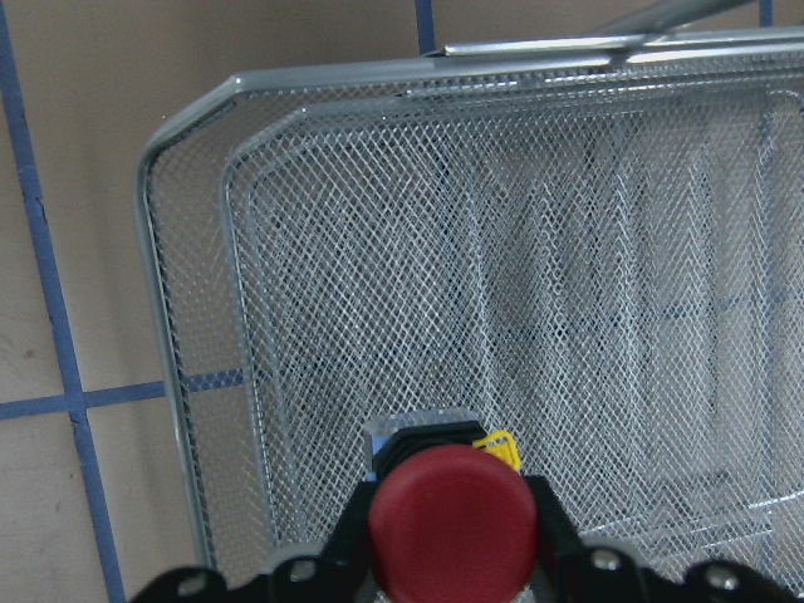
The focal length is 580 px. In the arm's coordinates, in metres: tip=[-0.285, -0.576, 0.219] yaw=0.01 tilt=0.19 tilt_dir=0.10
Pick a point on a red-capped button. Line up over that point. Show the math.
Red-capped button: pixel (452, 520)
Where the gripper would land: (447, 511)
Offset right in the picture ≈ -0.006 m
Offset up in the picture ≈ 0.010 m
Picture right, in the arm's axes = (cos(yaw), sin(yaw)) = (cos(0.01), sin(0.01)) = (1.000, 0.010)
Picture up, in the arm's axes = (-sin(yaw), cos(yaw)) = (-0.010, 1.000)
Move = offset right × picture right + offset up × picture up = -0.006 × (1.000, 0.010) + 0.010 × (-0.010, 1.000) = (-0.006, 0.010) m
New position = tip + move = (-0.285, -0.576) + (-0.006, 0.010) = (-0.291, -0.566) m
Length of the move = √((-0.006)² + 0.010²) = 0.012 m
Lined up to begin with (within 0.02 m)? 0.012 < 0.02, so yes
